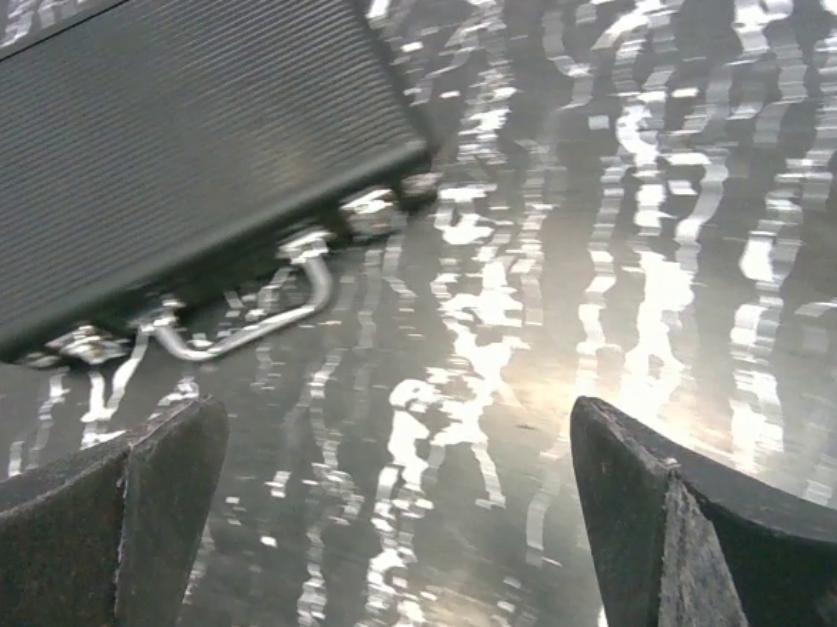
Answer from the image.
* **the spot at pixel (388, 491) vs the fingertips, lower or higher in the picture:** lower
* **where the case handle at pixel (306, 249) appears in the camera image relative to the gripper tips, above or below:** above
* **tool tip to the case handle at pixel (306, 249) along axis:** 21 centimeters
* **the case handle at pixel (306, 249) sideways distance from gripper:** left by 6 centimeters
